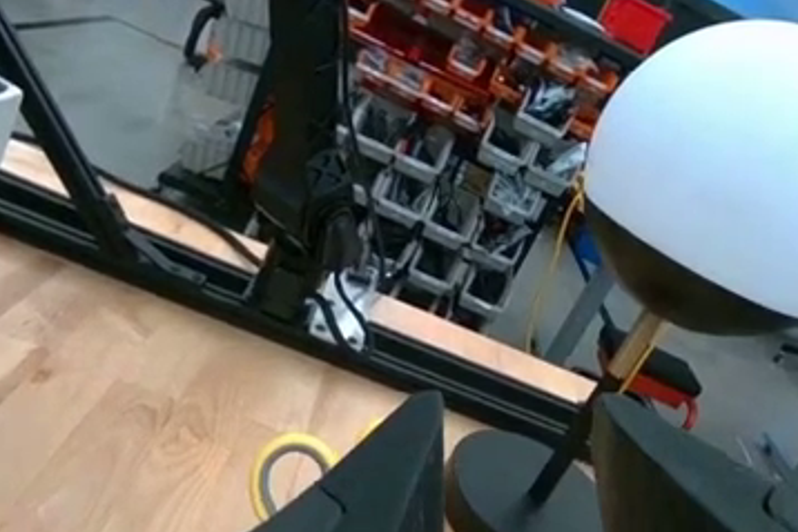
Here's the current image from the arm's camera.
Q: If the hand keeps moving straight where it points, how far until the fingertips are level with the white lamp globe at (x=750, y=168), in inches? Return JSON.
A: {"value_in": 11.9}
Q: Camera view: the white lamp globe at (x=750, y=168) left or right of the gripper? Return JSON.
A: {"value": "right"}
